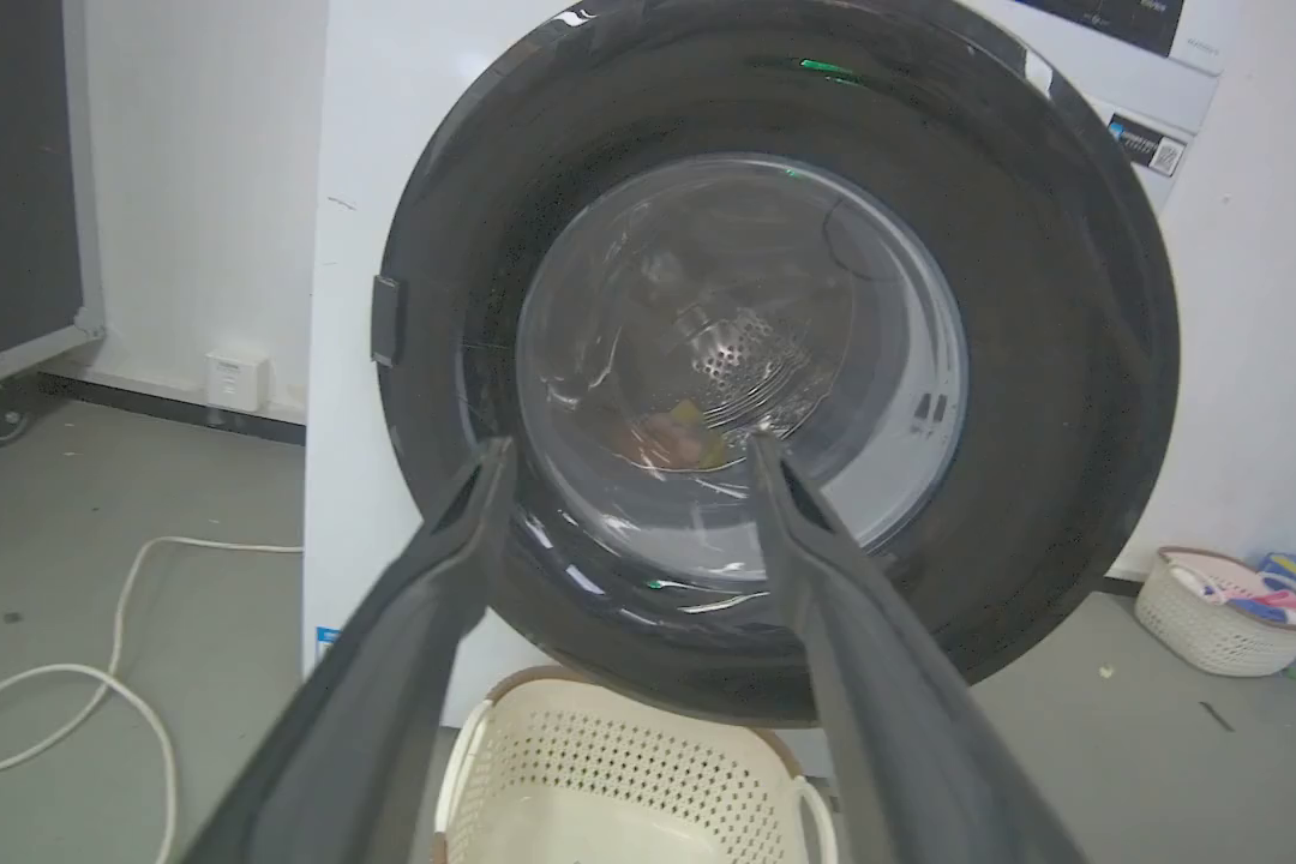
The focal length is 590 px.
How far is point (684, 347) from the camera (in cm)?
49.7
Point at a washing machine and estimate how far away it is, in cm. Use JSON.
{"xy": [713, 220], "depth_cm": 44.7}
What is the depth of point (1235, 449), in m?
1.140
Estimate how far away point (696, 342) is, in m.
0.495
